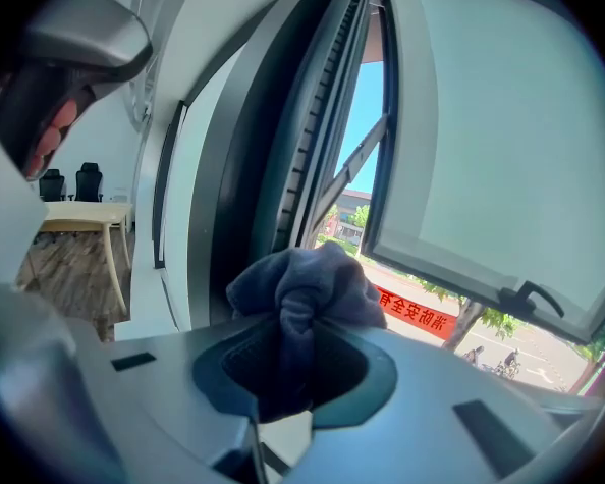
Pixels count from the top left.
distance from camera to point [424, 253]?
A) 26.0 inches B) 55.5 inches C) 5.7 inches D) 12.2 inches
=> D
In terms of distance from the camera, does point [356, 286] exceed point [414, 322]?
A) No B) Yes
=> A
How far off is the cloth at [306, 281] from whoever took this picture?
A) 3.8 inches B) 9.5 inches C) 6.0 inches D) 2.4 inches
=> A
From where this photo was taken, how far away is point [298, 364]?
A) 1.8 inches B) 2.6 inches C) 3.7 inches D) 1.3 inches
=> C
Point [322, 273] or point [362, 153], which one's closer?
A) point [362, 153] B) point [322, 273]
=> B
